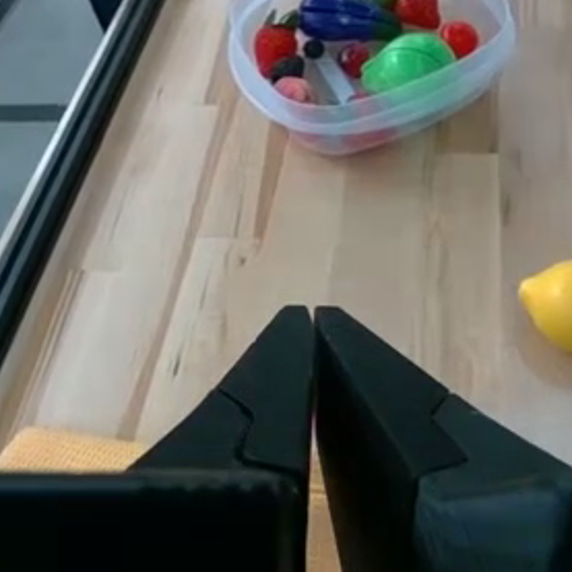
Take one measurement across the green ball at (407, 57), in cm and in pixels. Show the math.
Actual span: about 5.5 cm
Edge pixels: (361, 81), (442, 40)
Span in pixels = sqrt((442 - 361)^2 + (81 - 40)^2) = 91 px
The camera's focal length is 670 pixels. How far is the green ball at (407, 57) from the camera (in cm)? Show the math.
Depth = focal length * actual span / span in pixels = 670 * 5.5 / 91 = 40.5 cm
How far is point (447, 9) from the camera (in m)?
0.47
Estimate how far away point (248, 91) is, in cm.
43.5
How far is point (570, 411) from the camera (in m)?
0.30
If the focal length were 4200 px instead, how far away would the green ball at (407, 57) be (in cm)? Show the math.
Depth = focal length * actual span / span in pixels = 4200 * 5.5 / 91 = 253.8 cm
